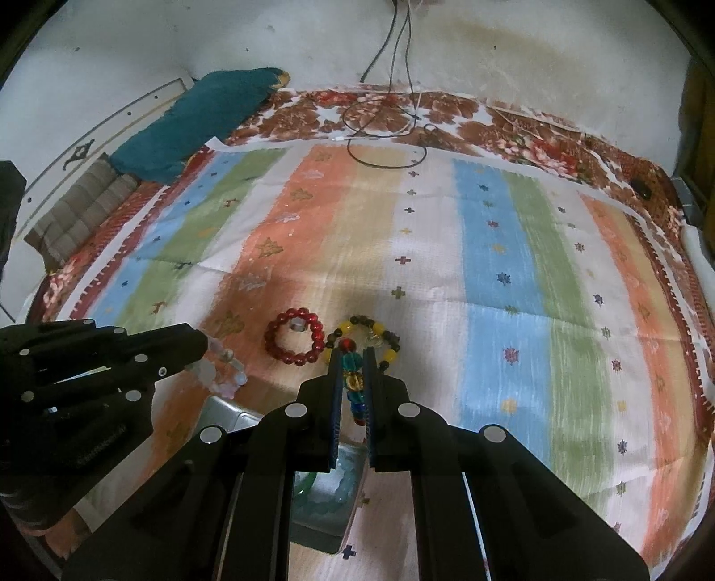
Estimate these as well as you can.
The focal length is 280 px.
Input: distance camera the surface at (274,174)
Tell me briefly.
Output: The depth at the surface at (274,174) is 51.3 cm.
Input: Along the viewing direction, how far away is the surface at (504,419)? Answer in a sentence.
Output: The surface at (504,419) lies at roughly 23.1 cm from the camera.
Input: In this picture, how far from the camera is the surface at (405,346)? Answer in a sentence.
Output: The range from the camera to the surface at (405,346) is 29.0 cm.
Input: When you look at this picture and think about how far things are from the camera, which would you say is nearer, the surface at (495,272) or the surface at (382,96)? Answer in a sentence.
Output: Of the surface at (382,96) and the surface at (495,272), the one nearer the lens is the surface at (495,272).
